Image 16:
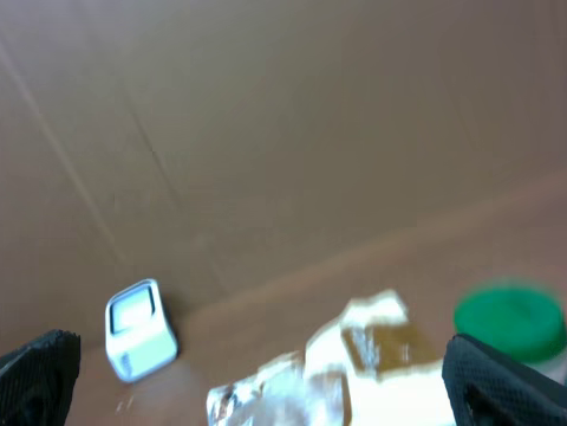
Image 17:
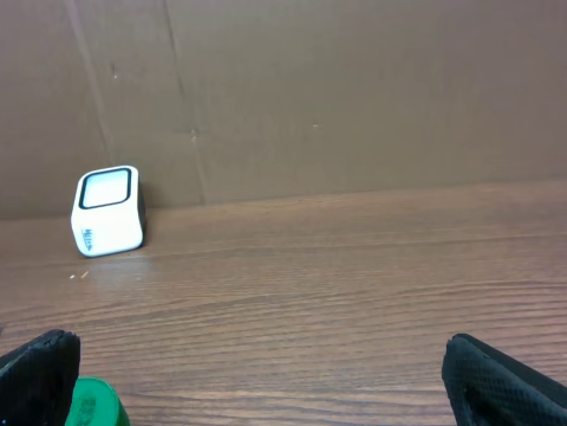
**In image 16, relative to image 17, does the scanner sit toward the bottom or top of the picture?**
bottom

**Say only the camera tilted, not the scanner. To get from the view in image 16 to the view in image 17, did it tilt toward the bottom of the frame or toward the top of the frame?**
toward the bottom of the frame

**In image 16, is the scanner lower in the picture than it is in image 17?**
yes

